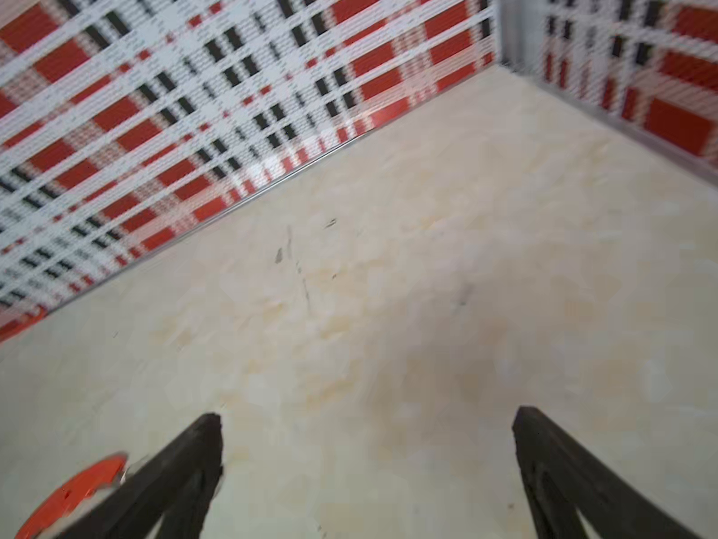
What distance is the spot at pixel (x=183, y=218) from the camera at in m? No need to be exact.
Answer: I'd say 0.57 metres.
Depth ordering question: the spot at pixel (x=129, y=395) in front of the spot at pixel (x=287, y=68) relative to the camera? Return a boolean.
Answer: true
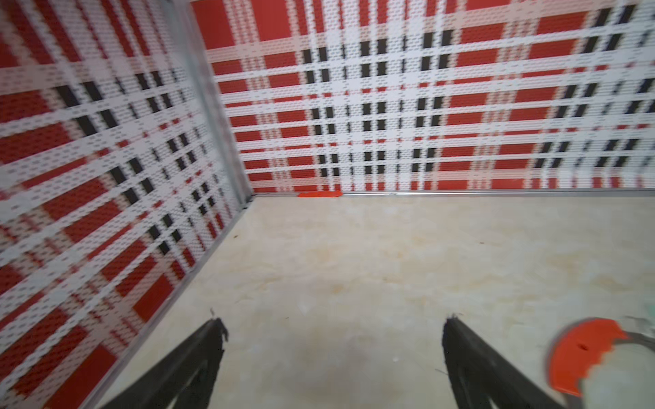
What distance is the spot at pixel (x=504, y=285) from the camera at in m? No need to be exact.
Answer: I'd say 0.31 metres.
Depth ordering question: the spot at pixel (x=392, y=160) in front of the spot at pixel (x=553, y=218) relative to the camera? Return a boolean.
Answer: false
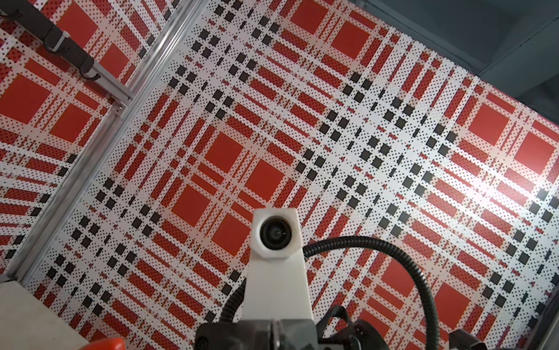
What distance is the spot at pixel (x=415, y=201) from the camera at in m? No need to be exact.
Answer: I'd say 0.68 metres.
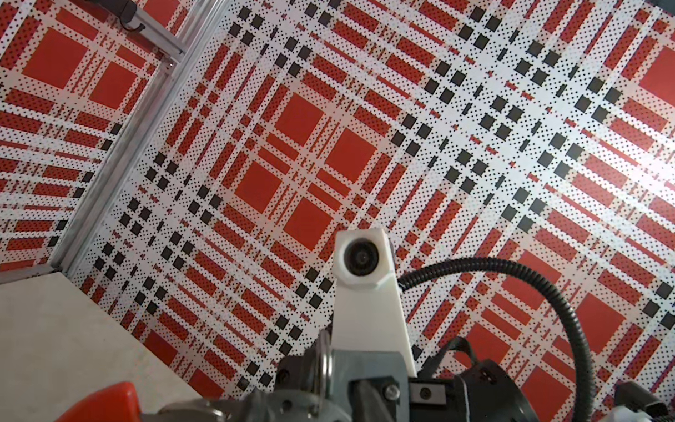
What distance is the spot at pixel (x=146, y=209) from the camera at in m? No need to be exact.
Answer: I'd say 0.72 metres.
